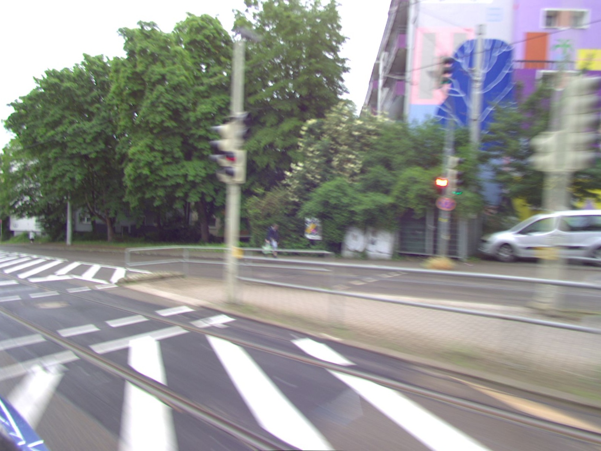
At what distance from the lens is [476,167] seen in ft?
48.9

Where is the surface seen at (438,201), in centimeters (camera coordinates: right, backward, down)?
(530, -1437, -90)

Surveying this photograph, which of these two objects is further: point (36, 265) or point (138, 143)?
point (138, 143)

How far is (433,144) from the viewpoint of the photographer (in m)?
15.6

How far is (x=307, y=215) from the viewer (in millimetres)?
18792

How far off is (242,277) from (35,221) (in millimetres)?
54582

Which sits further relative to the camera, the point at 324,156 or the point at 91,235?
the point at 91,235

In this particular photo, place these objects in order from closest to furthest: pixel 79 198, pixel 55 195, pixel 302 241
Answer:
pixel 302 241 → pixel 79 198 → pixel 55 195

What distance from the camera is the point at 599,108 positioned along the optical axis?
5638mm

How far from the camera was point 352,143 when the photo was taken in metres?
18.1

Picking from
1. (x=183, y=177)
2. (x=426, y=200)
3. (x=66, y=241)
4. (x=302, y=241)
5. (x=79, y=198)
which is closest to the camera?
(x=426, y=200)

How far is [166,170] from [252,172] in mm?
6661

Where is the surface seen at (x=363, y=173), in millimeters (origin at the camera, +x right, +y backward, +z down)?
(2731, -16161, -2185)

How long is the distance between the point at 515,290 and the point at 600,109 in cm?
373

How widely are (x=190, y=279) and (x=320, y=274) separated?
12.0 ft

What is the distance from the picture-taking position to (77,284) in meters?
9.76

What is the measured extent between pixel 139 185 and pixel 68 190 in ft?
32.7

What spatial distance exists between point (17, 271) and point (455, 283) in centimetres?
1468

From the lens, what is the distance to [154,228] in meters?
51.0

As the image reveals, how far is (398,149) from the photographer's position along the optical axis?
16.1 metres

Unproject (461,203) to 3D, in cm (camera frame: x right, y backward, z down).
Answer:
(590, -1369, -79)

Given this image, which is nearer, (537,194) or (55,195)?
(537,194)

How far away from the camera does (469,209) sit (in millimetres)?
13800
